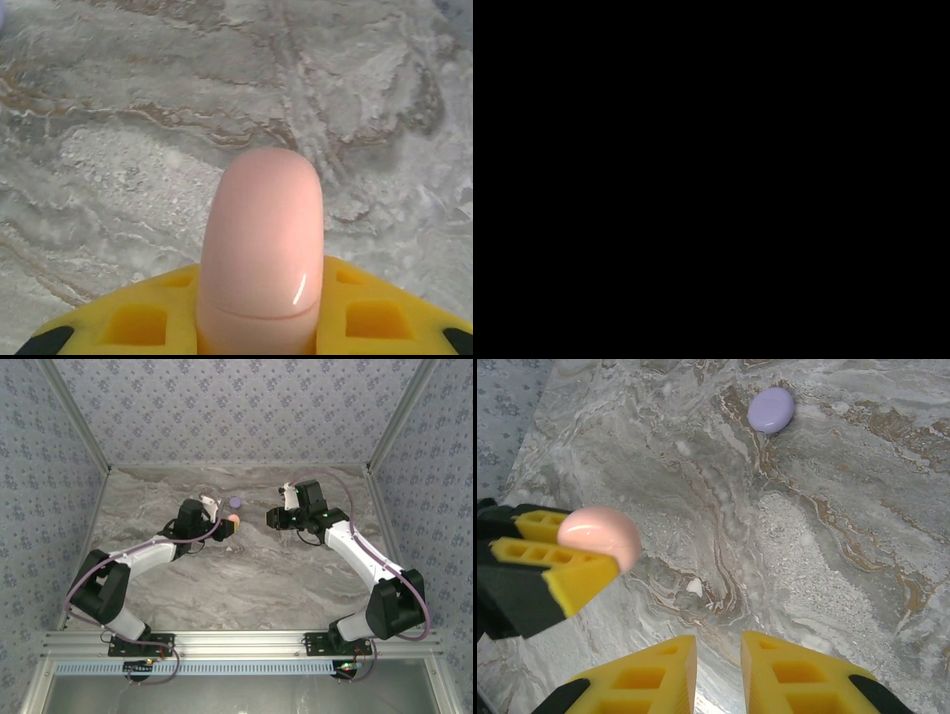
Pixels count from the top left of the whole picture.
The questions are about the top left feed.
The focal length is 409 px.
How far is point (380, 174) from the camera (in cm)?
34.9
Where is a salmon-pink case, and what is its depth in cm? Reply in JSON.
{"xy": [261, 241], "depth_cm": 6.1}
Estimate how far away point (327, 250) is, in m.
0.284
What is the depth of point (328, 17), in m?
0.415
